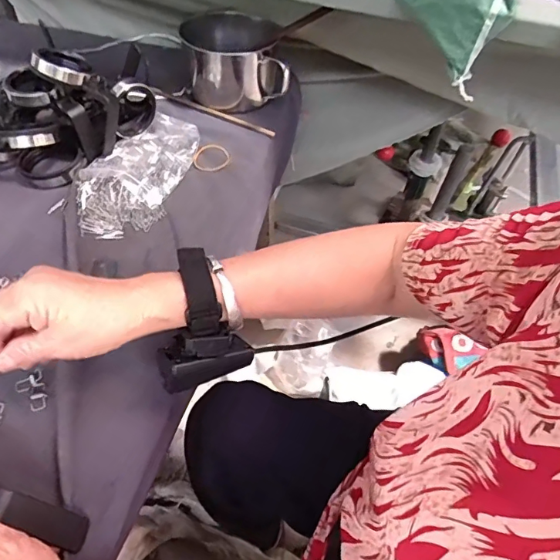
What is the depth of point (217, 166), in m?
0.619
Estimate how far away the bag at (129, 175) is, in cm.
57.6
